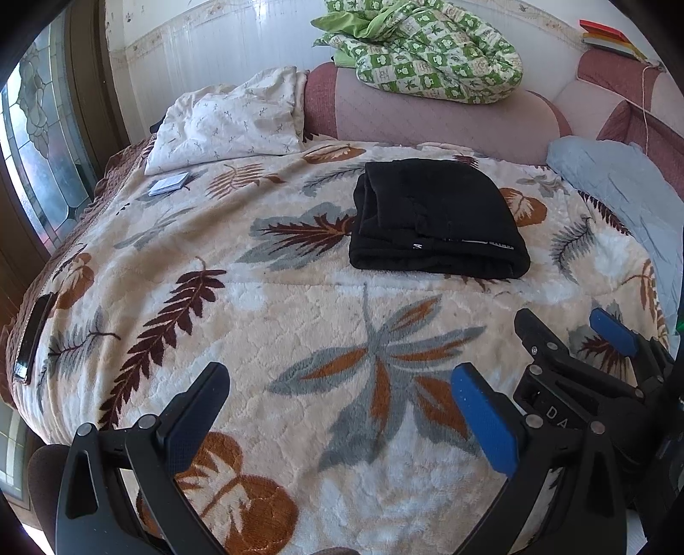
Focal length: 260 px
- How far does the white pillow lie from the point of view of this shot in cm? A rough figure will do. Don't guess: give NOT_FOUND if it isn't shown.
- 45 centimetres
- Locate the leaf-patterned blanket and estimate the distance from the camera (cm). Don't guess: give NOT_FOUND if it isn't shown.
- (299, 324), 21 centimetres
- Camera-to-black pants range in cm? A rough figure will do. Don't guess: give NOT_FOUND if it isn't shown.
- 23 centimetres
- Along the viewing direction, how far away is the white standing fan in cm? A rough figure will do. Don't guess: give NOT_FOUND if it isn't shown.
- NOT_FOUND
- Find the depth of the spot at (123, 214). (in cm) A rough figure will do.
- 36 centimetres
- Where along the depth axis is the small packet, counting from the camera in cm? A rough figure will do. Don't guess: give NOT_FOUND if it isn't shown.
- 42 centimetres
